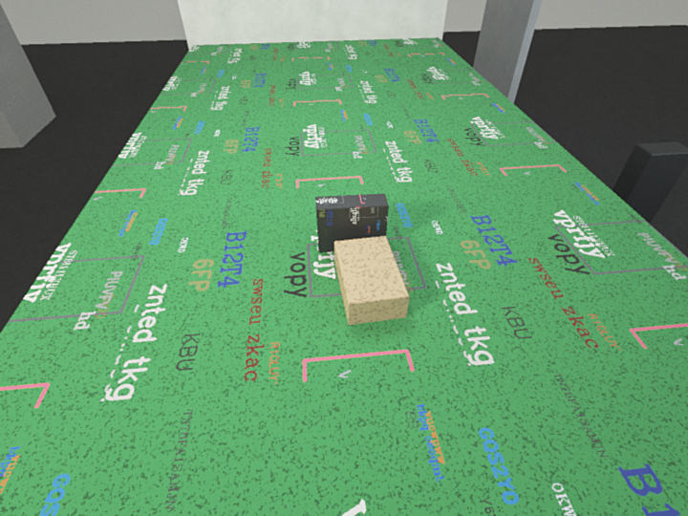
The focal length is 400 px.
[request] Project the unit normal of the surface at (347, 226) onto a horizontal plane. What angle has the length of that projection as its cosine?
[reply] 0°.
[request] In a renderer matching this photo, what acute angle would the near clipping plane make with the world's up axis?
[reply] 42°.
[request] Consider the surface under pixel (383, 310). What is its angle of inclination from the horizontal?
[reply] 90°.
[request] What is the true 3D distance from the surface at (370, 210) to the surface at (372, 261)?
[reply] 2.2 inches.
